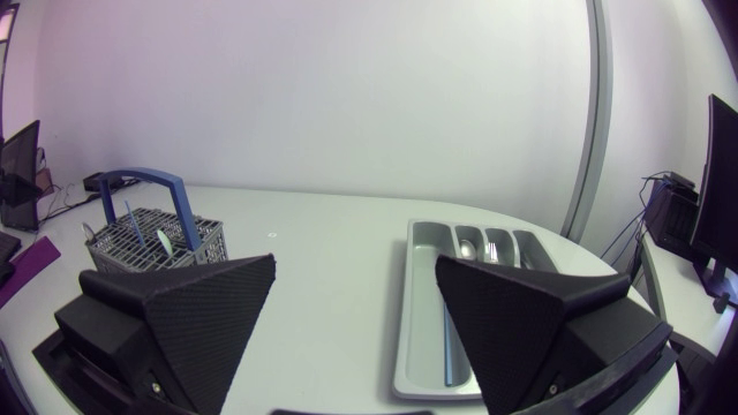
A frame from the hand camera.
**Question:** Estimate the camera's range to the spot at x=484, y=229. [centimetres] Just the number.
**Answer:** 47.8

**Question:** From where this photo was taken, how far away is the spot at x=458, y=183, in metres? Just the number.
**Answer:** 0.772

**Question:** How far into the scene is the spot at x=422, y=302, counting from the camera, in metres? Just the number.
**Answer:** 0.371

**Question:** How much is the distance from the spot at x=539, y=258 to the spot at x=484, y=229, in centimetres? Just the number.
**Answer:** 13.2

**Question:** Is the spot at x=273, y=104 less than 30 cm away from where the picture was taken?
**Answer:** No

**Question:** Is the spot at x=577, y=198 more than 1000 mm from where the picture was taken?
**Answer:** No

